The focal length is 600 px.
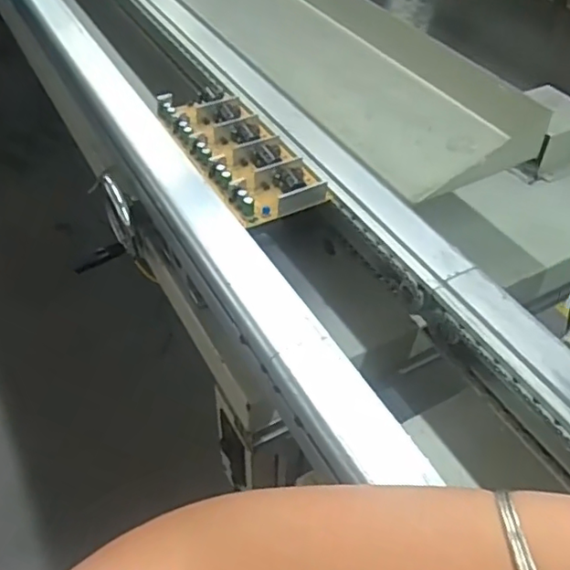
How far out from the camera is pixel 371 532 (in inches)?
11.02

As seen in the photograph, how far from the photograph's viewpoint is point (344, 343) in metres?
0.575

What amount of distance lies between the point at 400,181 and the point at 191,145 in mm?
205

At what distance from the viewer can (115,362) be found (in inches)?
50.34

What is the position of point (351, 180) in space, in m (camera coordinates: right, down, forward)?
(0.062, -0.098, 0.564)

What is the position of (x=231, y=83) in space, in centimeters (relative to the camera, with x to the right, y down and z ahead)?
(-6.1, -23.1, 69.4)

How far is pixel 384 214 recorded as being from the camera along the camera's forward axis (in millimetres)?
531

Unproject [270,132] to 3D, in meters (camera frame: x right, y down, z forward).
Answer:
(-0.014, -0.155, 0.614)

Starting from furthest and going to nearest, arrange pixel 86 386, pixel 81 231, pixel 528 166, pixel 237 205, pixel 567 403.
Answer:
pixel 81 231 > pixel 86 386 > pixel 528 166 > pixel 237 205 > pixel 567 403

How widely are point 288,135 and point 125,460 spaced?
36.63 inches

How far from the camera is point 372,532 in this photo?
0.280 meters

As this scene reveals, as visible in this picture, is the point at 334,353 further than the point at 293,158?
No

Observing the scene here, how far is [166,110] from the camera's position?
0.623m

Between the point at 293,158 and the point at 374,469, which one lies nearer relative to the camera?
the point at 374,469

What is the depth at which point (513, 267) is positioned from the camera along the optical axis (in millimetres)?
652

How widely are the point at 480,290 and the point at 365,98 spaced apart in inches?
11.66

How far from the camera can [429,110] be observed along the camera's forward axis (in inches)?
25.12

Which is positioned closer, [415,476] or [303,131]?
[415,476]

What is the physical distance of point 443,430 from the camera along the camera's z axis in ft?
1.779

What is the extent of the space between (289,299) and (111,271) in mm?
896

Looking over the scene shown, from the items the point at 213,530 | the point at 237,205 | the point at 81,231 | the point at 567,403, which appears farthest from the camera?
the point at 81,231

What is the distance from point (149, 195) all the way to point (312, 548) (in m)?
0.404

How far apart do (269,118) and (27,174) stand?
1.404m
